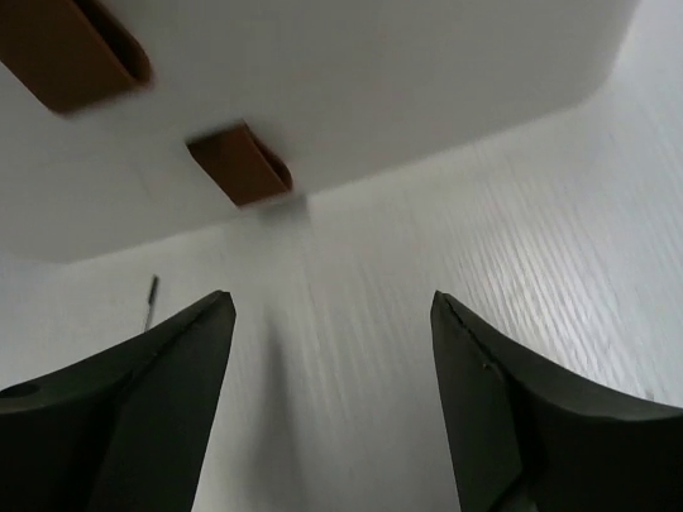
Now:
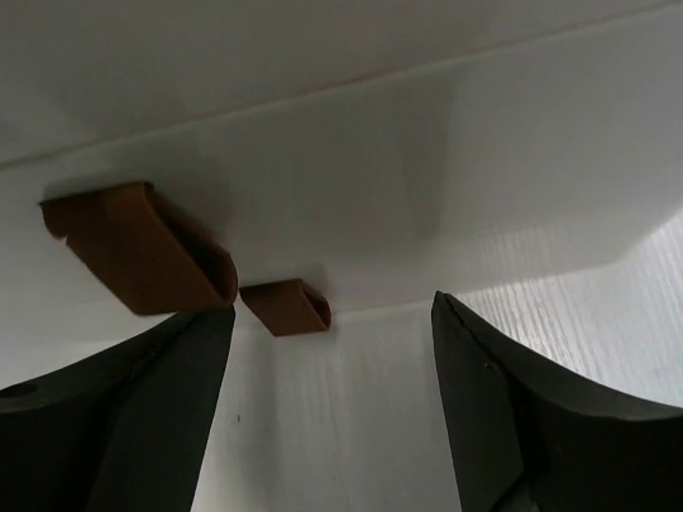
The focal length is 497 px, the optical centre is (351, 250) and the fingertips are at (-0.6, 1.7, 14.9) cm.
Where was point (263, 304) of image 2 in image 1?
[217, 165]
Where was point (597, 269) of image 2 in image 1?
[572, 110]
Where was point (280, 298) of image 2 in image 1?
[234, 155]
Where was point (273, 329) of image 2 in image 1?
[233, 195]
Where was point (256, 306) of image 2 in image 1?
[209, 168]
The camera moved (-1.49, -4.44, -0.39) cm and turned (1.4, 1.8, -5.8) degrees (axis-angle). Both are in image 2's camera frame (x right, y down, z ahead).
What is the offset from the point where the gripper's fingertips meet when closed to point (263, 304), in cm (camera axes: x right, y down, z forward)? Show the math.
Match in image 1: (217, 165)
Lens distortion: small
Without the rotation = (217, 165) rotated by (-1.4, -1.8, 5.8) degrees = (209, 163)
Parallax in y = 163 - 304 = -141 px
Pixels from centre = 163 - 250 = -87 px
Depth = (focal length · move down - pixels from centre · move ahead) / parallax = (497 · (-4.44) - (-87) · (-0.39)) / (-141) = (-2206.68 - 33.93) / (-141) = -2240.61 / (-141) = 15.9 cm
Right of the camera = (x - centre x) · depth / focal length = (263 - 351) · 15.9 / 497 = -2.8 cm
Down from the camera = (y - centre y) · depth / focal length = (304 - 250) · 15.9 / 497 = 1.7 cm
From the fingertips = (right, down, depth) - fingertips = (-2.8, 1.7, 15.9) - (-0.6, 1.7, 14.9) = (-2.2, 0.0, 1.0) cm
Between the fingers? maybe
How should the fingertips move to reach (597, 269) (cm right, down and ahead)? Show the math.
Match in image 1: (572, 110)
Lens distortion: small
Without the rotation = (572, 110) rotated by (-1.4, -1.8, 5.8) degrees = (564, 147)
Parallax in y = 147 - 269 = -122 px
Pixels from centre = 147 - 250 = -103 px
Depth = (focal length · move down - pixels from centre · move ahead) / parallax = (497 · (-4.44) - (-103) · (-0.39)) / (-122) = (-2206.68 - 40.17) / (-122) = -2246.85 / (-122) = 18.4 cm
Right of the camera = (x - centre x) · depth / focal length = (597 - 351) · 18.4 / 497 = 9.1 cm
Down from the camera = (y - centre y) · depth / focal length = (269 - 250) · 18.4 / 497 = 0.7 cm
From the fingertips = (right, down, depth) - fingertips = (9.1, 0.7, 18.4) - (-0.6, 1.7, 14.9) = (9.7, -1.0, 3.5) cm
Between the fingers? no
